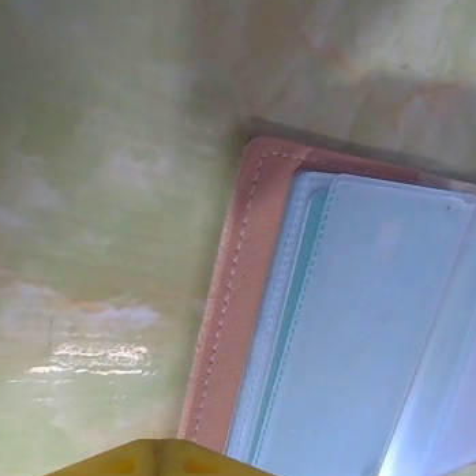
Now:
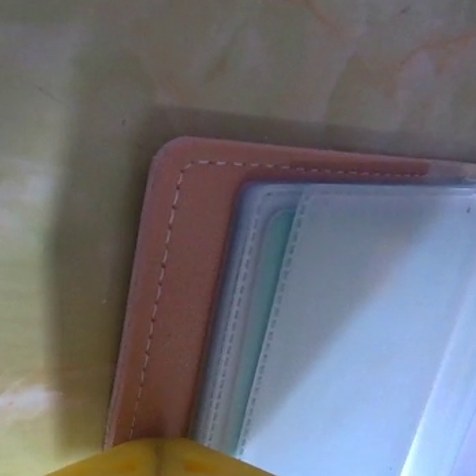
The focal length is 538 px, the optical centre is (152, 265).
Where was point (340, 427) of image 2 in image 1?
[352, 375]
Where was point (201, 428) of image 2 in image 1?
[253, 354]
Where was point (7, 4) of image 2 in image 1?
[162, 50]
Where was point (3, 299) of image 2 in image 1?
[134, 239]
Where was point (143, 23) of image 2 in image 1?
[237, 66]
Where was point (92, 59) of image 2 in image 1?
[204, 86]
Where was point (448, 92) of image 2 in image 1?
[436, 125]
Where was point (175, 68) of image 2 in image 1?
[253, 96]
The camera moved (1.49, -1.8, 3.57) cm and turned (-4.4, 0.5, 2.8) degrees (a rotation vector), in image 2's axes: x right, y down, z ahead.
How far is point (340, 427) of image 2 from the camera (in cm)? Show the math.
Same point in image 1: (352, 375)
Lens distortion: small
Without the rotation = (352, 375) rotated by (4.4, -0.5, -2.8) degrees = (348, 323)
Shift in y = 323 - 427 = -104 px
Pixels from centre = 323 - 265 = 58 px
Depth = (focal length * move down - pixels from centre * move ahead) / shift = (538 * (-1.8) - 58 * 3.57) / (-104) = (-968.4 - 207.06) / (-104) = -1175.46 / (-104) = 11.3 cm
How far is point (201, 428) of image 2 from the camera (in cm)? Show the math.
Same point in image 1: (253, 354)
Lens distortion: small
Without the rotation = (253, 354) rotated by (4.4, -0.5, -2.8) degrees = (250, 307)
Shift in y = 307 - 428 = -121 px
Pixels from centre = 307 - 265 = 42 px
Depth = (focal length * move down - pixels from centre * move ahead) / shift = (538 * (-1.8) - 42 * 3.57) / (-121) = (-968.4 - 149.94) / (-121) = -1118.34 / (-121) = 9.2 cm
